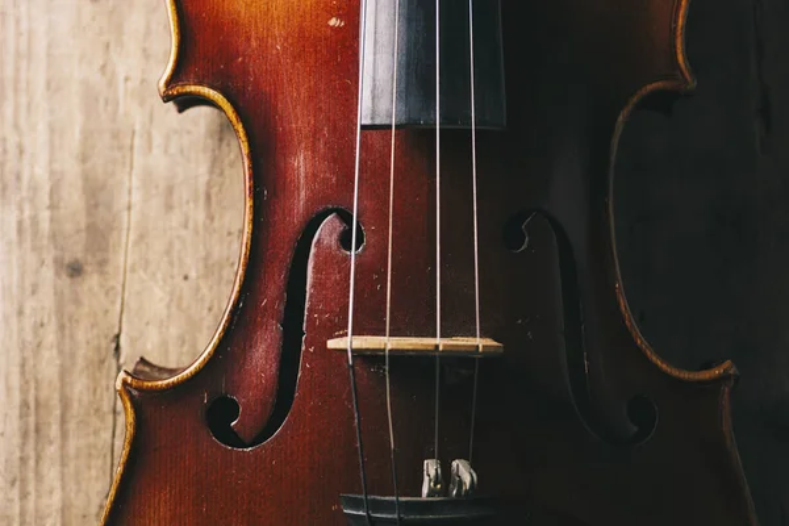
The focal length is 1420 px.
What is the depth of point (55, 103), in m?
0.50
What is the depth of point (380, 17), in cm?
39.2
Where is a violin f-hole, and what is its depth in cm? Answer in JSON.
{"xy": [292, 339], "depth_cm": 38.5}
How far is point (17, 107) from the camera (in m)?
0.50
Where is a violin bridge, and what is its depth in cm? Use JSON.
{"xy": [418, 346], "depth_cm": 36.3}
